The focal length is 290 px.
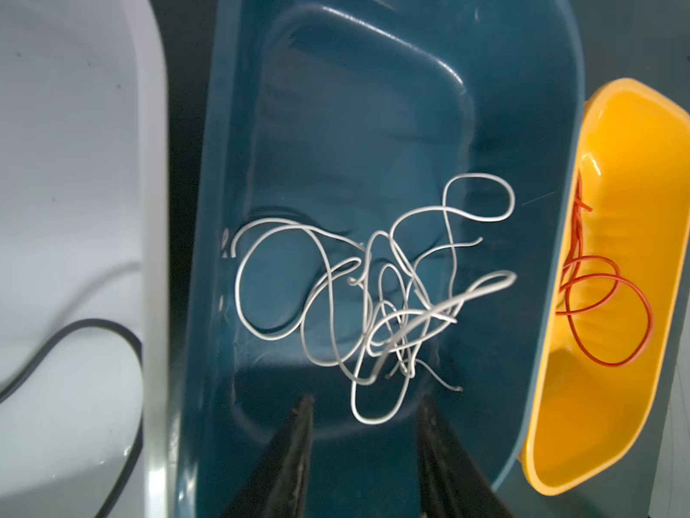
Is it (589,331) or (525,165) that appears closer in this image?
(525,165)

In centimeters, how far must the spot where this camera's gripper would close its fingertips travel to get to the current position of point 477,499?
4.2

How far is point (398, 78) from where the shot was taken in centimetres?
16.2

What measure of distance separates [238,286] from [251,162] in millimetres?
56

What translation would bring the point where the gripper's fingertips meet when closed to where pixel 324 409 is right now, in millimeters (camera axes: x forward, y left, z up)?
(81, 17, -35)

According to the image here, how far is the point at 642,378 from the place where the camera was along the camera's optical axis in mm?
227

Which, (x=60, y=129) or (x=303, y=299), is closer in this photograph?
(x=60, y=129)

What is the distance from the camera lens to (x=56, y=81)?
0.357 ft

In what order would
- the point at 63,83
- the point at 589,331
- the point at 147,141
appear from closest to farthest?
the point at 147,141 → the point at 63,83 → the point at 589,331

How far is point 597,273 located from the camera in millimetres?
252

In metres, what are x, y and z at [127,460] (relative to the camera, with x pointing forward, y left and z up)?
(0.137, 0.096, -0.084)

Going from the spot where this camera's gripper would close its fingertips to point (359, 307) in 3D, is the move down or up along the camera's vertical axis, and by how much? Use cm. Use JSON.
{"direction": "up", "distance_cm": 2.1}

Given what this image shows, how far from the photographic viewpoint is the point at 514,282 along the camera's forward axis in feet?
0.509

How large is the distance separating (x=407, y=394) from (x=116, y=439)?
0.506 feet

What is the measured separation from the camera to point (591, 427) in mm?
229

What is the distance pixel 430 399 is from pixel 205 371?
15.0cm

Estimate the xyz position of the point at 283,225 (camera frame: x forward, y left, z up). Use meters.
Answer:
(0.151, 0.031, 0.016)

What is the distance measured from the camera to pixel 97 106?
0.114 meters

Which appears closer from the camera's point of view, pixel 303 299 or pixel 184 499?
pixel 184 499

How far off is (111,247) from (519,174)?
0.196 meters

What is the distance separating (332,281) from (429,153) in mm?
96

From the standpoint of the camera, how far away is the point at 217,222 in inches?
3.48

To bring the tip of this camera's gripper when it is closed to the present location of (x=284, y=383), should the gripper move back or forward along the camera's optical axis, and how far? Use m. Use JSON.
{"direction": "forward", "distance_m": 0.069}

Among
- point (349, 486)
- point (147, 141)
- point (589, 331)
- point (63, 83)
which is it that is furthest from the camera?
point (589, 331)

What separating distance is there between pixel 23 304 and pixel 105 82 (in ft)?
0.282

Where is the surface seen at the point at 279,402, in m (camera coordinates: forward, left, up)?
(0.165, 0.036, -0.074)

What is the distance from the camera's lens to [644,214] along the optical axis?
0.734 feet
